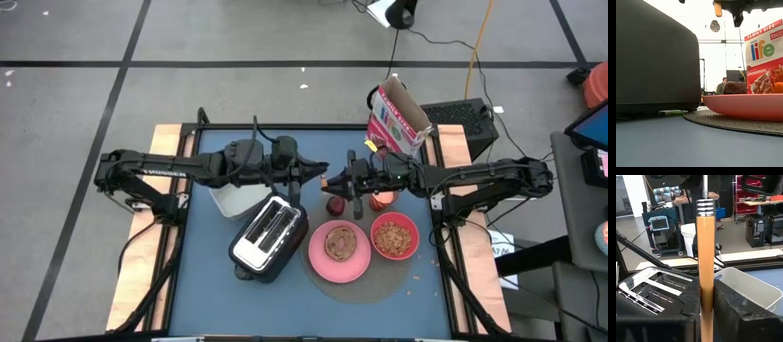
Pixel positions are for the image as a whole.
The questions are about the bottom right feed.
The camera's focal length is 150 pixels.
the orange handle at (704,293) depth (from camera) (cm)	9.3
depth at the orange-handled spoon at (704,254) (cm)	8.5
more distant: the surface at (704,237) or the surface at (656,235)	surface at (656,235)
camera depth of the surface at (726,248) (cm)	275.8
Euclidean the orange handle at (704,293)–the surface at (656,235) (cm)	282.5
